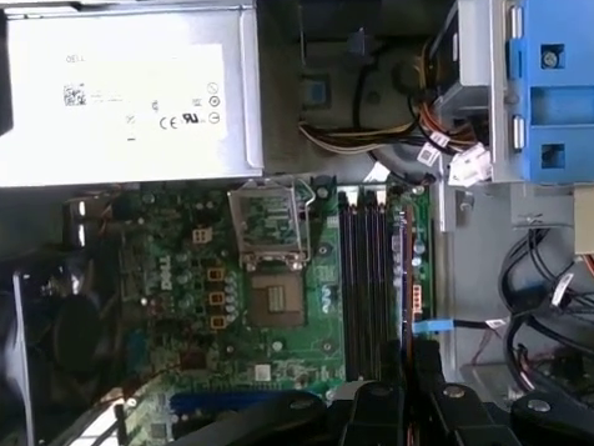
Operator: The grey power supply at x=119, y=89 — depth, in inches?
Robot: Estimated at 8.9 inches.
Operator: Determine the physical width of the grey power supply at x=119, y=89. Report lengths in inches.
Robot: About 3.0 inches, judging by the image.
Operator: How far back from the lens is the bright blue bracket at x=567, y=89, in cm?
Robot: Depth: 21.9 centimeters.
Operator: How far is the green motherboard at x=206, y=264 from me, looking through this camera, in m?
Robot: Its depth is about 0.377 meters.
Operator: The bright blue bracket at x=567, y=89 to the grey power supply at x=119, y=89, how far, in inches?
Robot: Somewhere around 8.0 inches.
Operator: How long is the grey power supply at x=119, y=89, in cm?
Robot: around 10.7 centimeters
